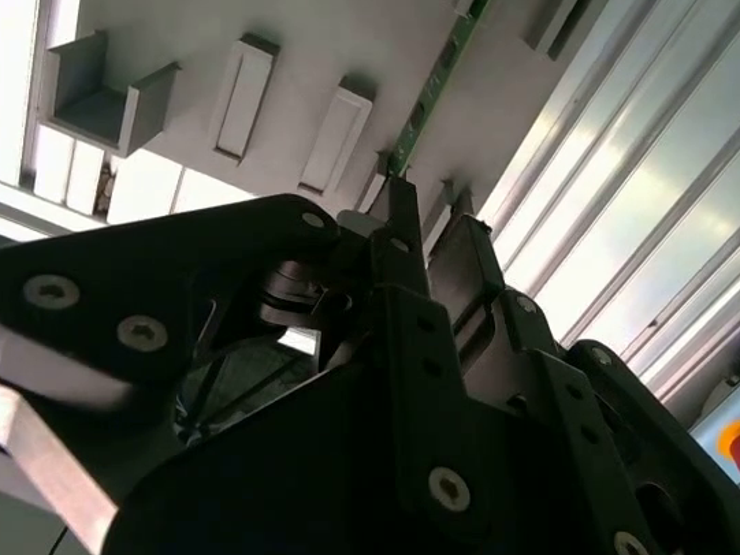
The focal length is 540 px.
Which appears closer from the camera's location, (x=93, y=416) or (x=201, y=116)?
(x=93, y=416)

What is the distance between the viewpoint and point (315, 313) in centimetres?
10.9

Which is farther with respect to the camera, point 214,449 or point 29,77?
point 29,77

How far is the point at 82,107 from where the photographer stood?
0.790 feet

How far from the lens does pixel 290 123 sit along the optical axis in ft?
0.845

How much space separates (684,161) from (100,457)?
11.15 inches

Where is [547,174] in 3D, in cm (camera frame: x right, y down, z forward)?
(9.1, -5.3, 27.2)

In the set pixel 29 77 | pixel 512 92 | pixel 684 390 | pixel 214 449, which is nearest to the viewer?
pixel 214 449

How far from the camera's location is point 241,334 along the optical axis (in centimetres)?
10.3

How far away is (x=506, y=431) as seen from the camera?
0.086 m

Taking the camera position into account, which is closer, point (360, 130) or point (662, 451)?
point (662, 451)

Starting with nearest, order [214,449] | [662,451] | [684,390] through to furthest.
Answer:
[214,449] < [662,451] < [684,390]

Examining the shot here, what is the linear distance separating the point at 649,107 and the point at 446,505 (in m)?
0.249

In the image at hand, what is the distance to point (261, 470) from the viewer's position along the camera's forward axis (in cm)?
6.5

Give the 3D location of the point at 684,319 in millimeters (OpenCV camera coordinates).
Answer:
(187, 25, 313)

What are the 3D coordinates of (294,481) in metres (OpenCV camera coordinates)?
(-0.009, 0.024, 0.066)

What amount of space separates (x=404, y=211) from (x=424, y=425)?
0.072 meters

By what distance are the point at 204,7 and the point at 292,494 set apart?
22.9 cm

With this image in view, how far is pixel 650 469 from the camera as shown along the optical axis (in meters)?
0.098

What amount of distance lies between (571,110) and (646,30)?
4.6cm

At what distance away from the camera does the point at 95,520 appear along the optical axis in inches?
2.52

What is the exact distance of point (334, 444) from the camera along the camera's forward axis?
72 millimetres

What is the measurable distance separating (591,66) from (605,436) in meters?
0.209
